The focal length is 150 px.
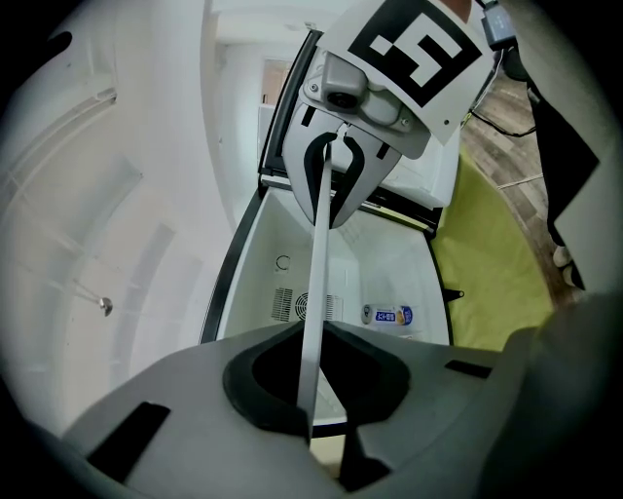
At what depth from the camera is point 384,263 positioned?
474 millimetres

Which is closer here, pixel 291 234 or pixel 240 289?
pixel 240 289

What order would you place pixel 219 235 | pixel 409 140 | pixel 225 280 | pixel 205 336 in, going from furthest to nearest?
pixel 219 235 → pixel 225 280 → pixel 205 336 → pixel 409 140

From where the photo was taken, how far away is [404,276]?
38.7 centimetres

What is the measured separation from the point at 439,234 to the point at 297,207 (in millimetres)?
398

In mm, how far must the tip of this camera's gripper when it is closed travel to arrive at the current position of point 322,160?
144

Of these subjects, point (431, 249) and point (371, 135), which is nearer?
point (371, 135)

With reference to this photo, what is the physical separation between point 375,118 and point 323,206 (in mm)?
78

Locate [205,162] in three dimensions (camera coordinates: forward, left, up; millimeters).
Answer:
(1280, 1182, 972)

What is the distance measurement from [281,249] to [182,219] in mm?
2663

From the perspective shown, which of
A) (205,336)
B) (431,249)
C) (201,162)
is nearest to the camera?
(205,336)

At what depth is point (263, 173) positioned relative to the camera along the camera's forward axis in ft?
0.840

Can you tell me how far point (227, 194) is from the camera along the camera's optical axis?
6.483 feet

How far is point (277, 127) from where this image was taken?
0.223 meters

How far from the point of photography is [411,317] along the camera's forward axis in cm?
31.8

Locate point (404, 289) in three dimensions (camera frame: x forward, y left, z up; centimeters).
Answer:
(37.4, -26.3, -11.5)

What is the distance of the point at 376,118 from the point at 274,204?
0.261m

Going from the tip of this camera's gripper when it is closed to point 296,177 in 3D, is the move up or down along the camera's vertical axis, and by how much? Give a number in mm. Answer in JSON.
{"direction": "up", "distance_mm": 118}

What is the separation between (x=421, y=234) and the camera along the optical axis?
0.355m

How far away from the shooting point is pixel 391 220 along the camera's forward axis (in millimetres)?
337

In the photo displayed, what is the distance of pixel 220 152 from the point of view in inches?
57.76

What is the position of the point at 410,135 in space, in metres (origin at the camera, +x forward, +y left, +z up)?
(0.081, -0.073, 0.085)

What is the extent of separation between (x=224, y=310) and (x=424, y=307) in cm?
41.4

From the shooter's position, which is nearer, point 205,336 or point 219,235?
point 205,336

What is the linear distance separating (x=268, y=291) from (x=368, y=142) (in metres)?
0.387

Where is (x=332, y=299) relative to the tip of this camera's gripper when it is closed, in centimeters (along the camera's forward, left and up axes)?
(31.1, -5.1, -9.5)

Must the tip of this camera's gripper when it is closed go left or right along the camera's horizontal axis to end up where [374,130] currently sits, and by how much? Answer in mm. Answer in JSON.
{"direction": "right", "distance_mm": 37}
